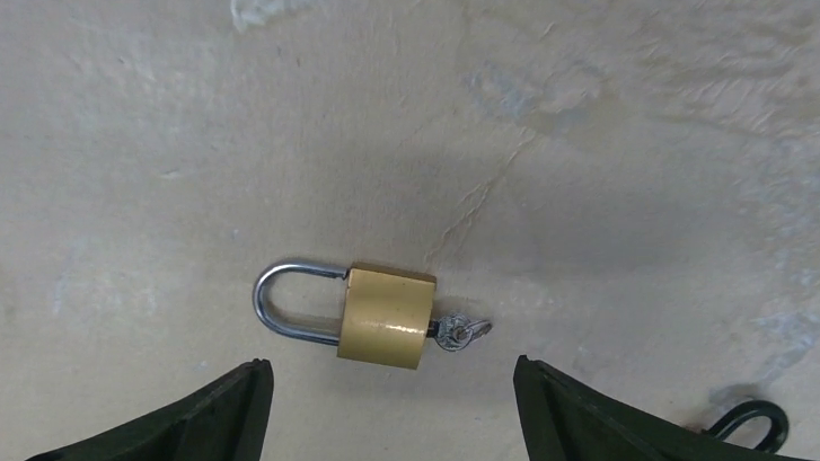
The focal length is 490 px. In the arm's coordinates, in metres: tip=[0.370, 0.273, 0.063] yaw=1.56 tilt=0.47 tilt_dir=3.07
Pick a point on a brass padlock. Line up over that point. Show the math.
Brass padlock: pixel (387, 327)
Spot straight below the gripper: (393, 319)
Gap right in the picture ≈ -0.002 m
Gap up in the picture ≈ -0.003 m
Picture right, in the arm's axes = (cos(yaw), sin(yaw)) = (cos(1.56), sin(1.56)) = (0.011, 1.000)
Picture up, in the arm's axes = (-sin(yaw), cos(yaw)) = (-1.000, 0.011)
Move = gap right × picture right + gap up × picture up = -0.002 × (0.011, 1.000) + (-0.003) × (-1.000, 0.011) = (0.003, -0.002) m
New position = tip + move = (0.370, 0.273) + (0.003, -0.002) = (0.373, 0.271) m
Distance to move = √(0.003² + (-0.002)²) = 0.004 m
Lined up already (within 0.02 m)? 0.004 < 0.02, so yes
